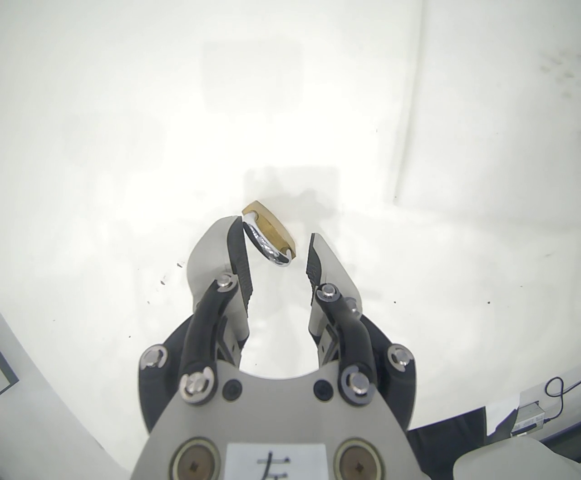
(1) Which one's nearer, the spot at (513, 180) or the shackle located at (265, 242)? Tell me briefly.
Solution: Looks like the shackle located at (265, 242).
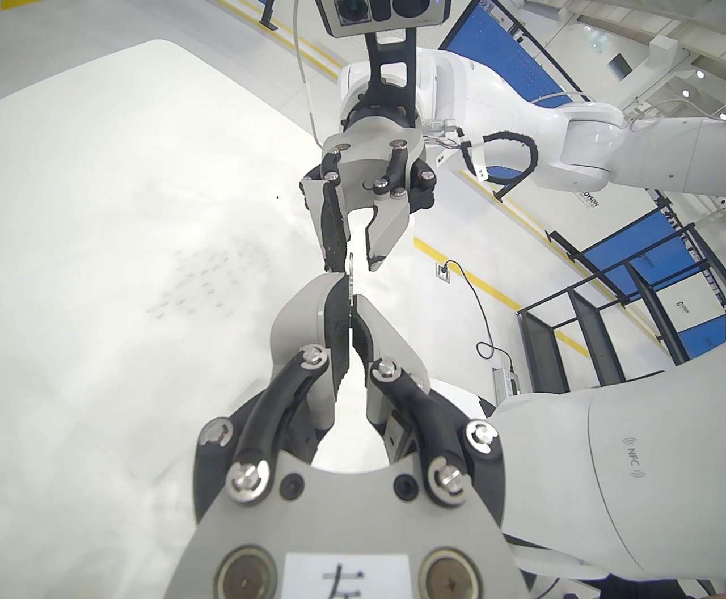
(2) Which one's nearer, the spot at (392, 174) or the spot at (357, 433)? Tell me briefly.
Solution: Looks like the spot at (392, 174).
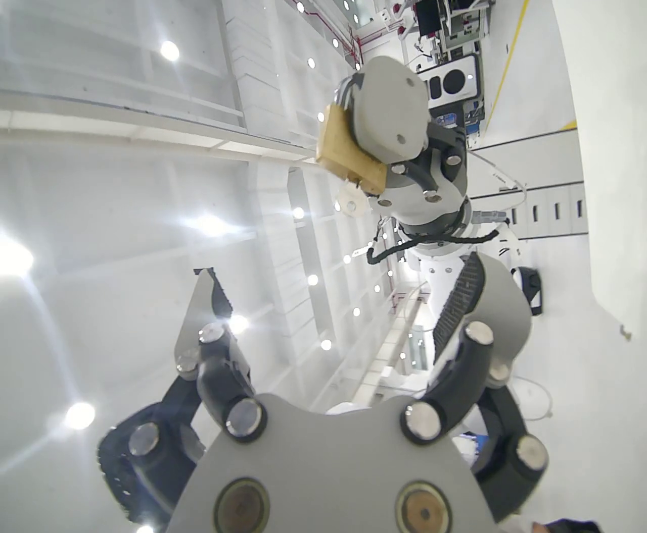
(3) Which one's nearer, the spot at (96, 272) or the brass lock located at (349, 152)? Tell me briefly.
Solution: Looks like the brass lock located at (349, 152).
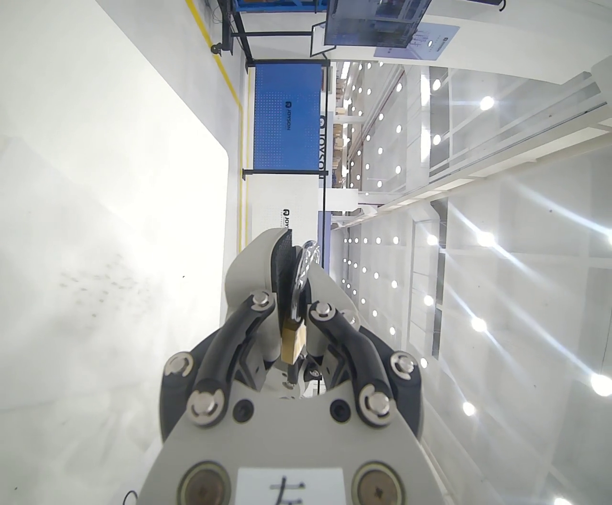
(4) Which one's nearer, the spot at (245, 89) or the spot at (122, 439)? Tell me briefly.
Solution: Looks like the spot at (122, 439).
